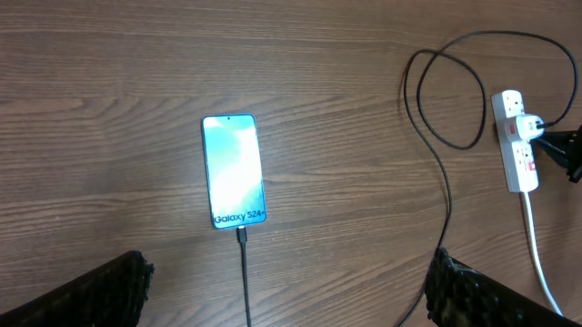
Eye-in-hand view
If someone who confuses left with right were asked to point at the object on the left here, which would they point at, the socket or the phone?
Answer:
the socket
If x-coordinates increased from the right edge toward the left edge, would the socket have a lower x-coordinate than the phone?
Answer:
yes
